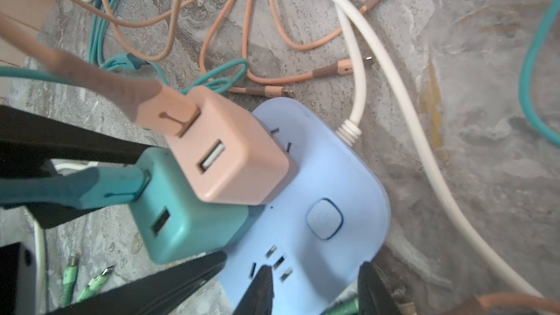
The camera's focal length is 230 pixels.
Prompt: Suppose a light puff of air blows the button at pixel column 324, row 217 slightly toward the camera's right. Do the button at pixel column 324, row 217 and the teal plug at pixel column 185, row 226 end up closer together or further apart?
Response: further apart

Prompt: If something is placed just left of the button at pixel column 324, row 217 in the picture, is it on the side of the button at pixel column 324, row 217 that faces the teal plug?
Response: yes

